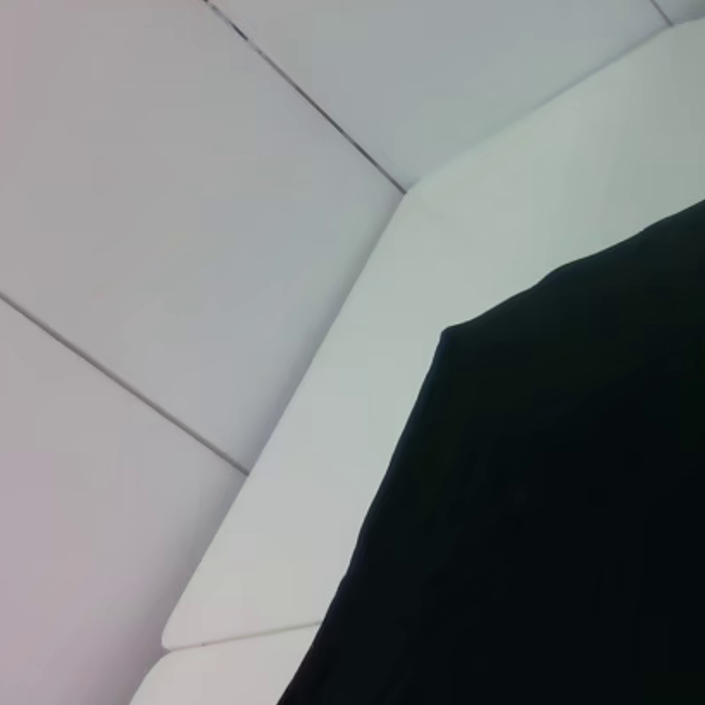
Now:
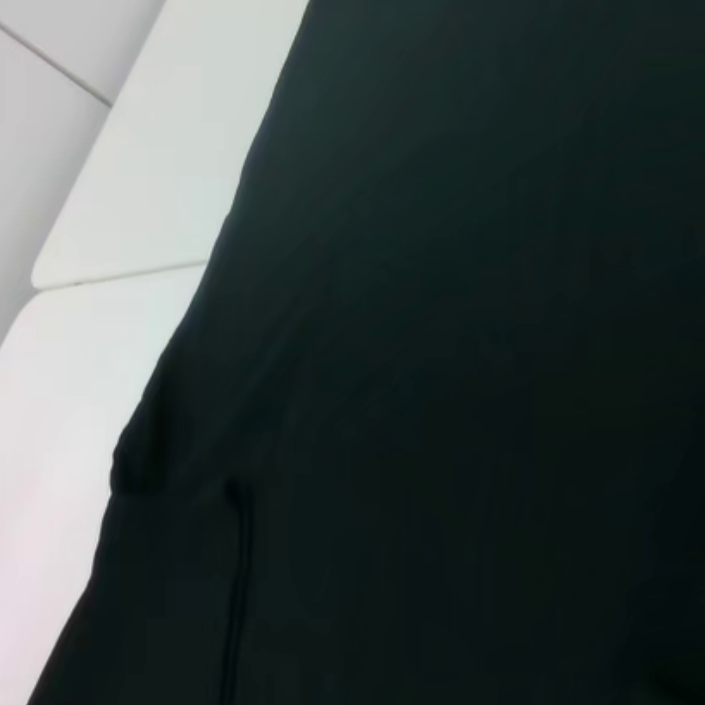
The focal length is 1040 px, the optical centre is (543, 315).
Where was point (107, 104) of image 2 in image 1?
[244, 472]
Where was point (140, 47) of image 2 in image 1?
[275, 417]
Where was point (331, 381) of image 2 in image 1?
out of view
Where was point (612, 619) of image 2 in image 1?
out of view
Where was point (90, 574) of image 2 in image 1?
out of view
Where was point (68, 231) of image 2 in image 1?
[198, 593]
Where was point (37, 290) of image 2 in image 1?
[166, 651]
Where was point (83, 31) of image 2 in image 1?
[227, 407]
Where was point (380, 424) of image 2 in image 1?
out of view
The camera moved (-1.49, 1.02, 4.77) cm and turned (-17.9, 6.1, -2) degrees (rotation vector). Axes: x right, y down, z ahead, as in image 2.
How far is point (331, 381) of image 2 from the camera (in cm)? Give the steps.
Match in image 1: out of view, so can't triangulate
Depth by eye ≈ 51.2 cm
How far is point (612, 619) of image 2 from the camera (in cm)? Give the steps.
Match in image 1: out of view, so can't triangulate
Depth by eye ≈ 35.3 cm
